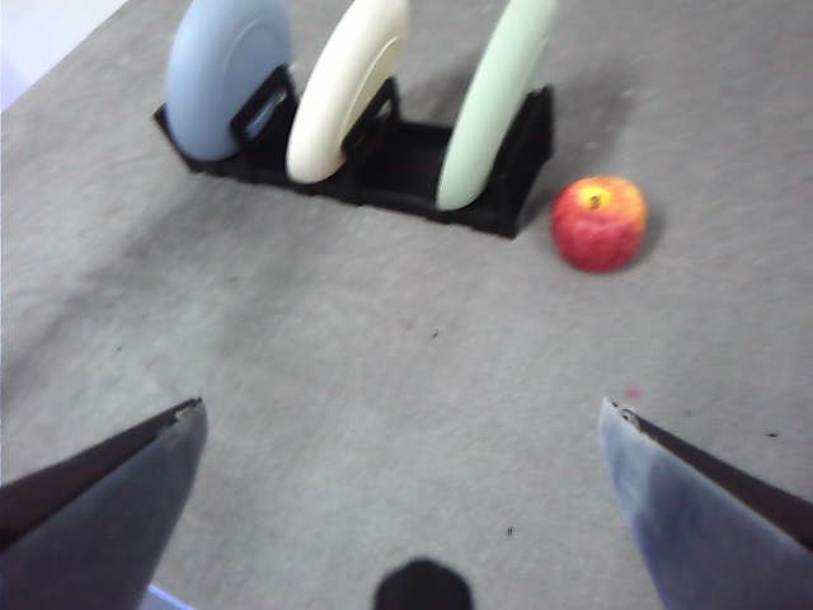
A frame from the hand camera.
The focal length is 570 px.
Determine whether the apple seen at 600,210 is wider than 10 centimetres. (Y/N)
N

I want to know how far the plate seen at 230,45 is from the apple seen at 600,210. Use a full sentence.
A straight line from the plate seen at 230,45 to the apple seen at 600,210 would be 35.0 centimetres long.

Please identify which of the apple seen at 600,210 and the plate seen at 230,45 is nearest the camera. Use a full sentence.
When the apple seen at 600,210 and the plate seen at 230,45 are compared by distance to the camera, the closer is the apple.

